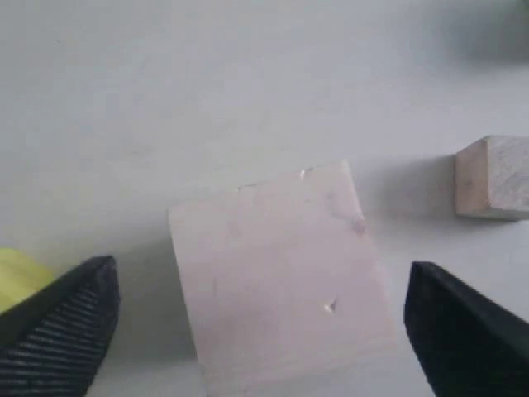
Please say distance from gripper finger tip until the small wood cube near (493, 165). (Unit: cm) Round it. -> 15 cm
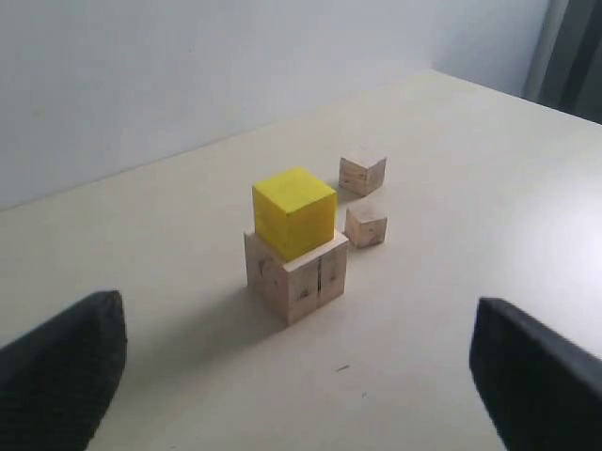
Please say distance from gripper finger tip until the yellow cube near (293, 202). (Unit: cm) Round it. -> 31 cm
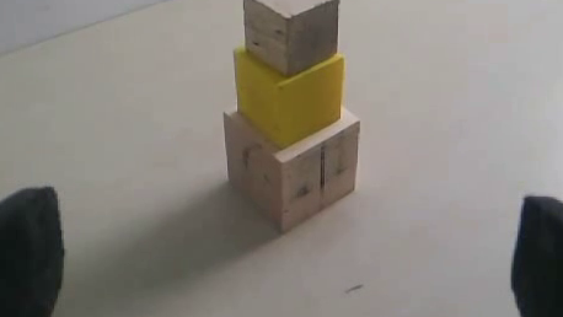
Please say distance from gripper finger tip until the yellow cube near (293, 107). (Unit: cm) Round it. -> 32 cm
